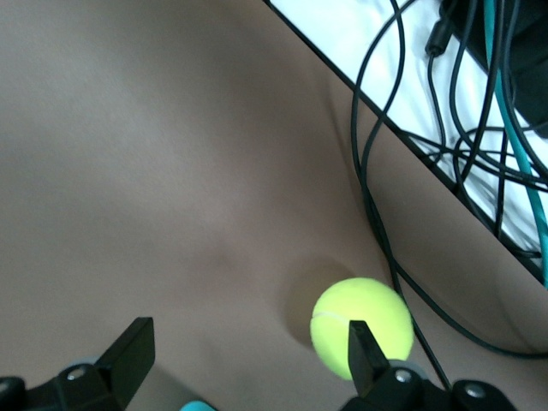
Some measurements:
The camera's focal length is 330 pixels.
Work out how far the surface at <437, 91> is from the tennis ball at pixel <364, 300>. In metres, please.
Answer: 0.213 m
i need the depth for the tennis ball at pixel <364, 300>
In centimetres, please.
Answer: The camera is 20.3 cm from the tennis ball at pixel <364, 300>.
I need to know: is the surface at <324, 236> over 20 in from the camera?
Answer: no
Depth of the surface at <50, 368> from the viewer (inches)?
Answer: Its depth is about 8.7 in.
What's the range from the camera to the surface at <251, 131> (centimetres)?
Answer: Somewhere near 26.3 cm.
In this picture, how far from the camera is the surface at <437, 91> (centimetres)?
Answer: About 30.2 cm.
